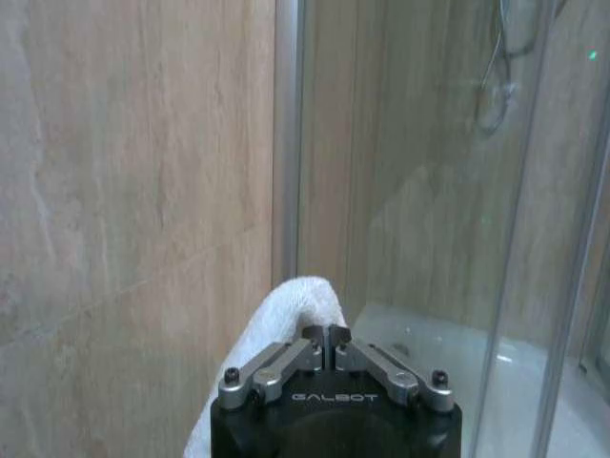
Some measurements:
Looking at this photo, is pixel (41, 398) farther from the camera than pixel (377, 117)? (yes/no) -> No
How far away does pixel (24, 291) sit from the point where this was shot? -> 25.3 cm
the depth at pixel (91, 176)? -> 28.7 cm
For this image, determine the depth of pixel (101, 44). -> 28.0 cm
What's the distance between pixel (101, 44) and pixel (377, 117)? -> 37.3 cm
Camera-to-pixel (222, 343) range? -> 49.0 cm
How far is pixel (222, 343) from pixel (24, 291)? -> 27.3 cm
